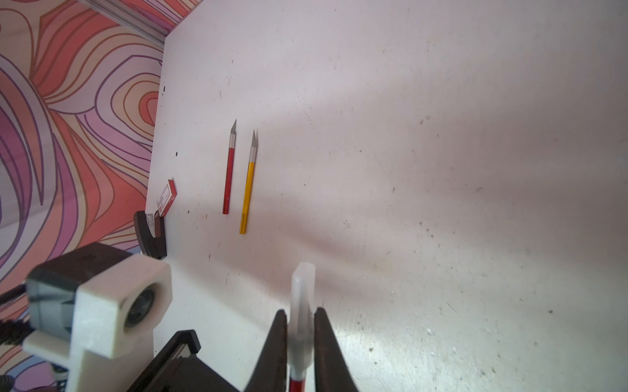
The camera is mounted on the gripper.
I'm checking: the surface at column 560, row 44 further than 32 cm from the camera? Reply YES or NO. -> NO
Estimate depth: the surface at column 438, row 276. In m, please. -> It's 0.165 m away.
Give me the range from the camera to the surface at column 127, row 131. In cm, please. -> Approximately 56.5 cm.
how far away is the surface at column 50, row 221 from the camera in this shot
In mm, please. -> About 476 mm.
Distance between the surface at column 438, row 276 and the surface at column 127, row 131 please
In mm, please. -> 715 mm
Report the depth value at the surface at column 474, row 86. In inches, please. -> Approximately 6.4 in.
